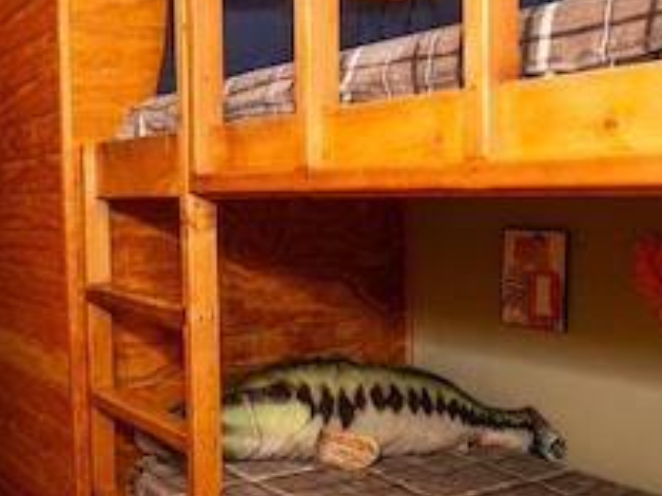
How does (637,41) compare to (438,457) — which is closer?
(637,41)

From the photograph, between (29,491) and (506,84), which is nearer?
(506,84)

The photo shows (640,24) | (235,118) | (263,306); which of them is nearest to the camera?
(640,24)

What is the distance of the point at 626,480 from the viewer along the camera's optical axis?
2312 millimetres

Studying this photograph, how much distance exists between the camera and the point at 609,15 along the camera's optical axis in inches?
42.3

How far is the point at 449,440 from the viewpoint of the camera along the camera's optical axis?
7.88 feet

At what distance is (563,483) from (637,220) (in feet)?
2.22

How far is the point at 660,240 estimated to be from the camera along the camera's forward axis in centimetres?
219

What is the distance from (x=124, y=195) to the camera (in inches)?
76.9

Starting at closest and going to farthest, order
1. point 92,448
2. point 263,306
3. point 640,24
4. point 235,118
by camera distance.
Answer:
point 640,24 → point 235,118 → point 92,448 → point 263,306

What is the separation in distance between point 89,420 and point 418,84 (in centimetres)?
130

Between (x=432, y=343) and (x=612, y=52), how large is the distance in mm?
1836

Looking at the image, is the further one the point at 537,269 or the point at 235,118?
the point at 537,269

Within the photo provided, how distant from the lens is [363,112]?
1313 mm

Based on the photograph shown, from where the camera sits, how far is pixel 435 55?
1286 millimetres

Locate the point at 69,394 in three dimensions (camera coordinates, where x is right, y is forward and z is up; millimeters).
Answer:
(-684, 2145, -383)

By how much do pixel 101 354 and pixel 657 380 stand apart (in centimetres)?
138

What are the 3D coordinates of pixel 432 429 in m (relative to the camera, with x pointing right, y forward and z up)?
(0.26, 2.39, -0.49)

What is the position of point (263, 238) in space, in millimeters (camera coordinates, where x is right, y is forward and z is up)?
(-208, 2508, 30)

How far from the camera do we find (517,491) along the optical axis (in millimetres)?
2115

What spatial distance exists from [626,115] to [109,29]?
5.02 feet

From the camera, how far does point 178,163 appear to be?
172 centimetres

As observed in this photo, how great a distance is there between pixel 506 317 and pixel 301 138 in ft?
4.38
